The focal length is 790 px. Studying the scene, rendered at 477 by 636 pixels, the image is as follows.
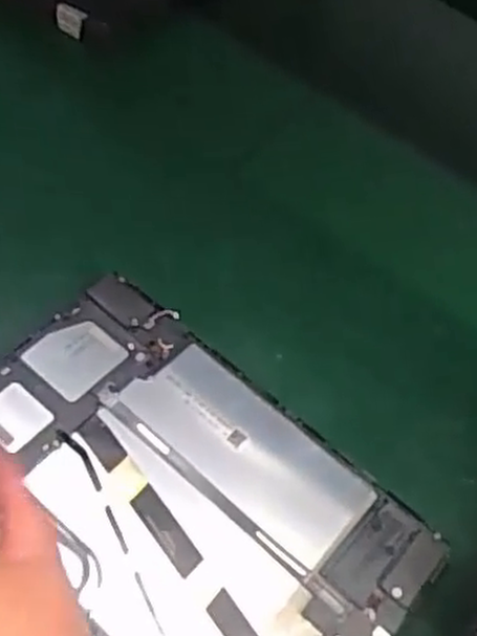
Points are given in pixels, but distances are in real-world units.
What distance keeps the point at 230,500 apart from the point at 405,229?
249 mm

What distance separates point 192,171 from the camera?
610 millimetres

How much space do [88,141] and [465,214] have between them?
287mm

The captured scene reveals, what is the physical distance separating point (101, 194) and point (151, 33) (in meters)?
0.159

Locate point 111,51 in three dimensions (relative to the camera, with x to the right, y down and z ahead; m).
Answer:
(-0.102, -0.215, 0.634)

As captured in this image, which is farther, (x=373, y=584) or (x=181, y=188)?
(x=181, y=188)

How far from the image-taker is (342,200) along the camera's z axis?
572 mm

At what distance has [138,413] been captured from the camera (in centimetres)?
41.7

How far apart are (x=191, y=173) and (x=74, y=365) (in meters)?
0.233

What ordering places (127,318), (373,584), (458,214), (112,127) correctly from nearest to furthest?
(373,584)
(127,318)
(458,214)
(112,127)

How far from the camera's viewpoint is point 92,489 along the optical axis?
0.394 metres

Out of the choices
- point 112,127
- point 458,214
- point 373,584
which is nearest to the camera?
point 373,584

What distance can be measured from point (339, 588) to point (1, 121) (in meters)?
0.412

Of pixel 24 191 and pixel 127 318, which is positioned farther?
pixel 24 191

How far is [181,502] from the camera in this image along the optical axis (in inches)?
15.49

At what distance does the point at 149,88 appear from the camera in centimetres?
63.3

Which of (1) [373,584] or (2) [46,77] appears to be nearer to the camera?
(1) [373,584]

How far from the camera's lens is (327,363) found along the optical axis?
1.585 ft

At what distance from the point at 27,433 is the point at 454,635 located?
237mm

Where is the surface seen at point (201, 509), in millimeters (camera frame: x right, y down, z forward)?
(-18, 94, 393)

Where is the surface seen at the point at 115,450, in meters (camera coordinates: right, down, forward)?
(-0.062, 0.067, 0.408)

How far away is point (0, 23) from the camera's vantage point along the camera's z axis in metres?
0.614

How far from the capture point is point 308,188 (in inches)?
23.13
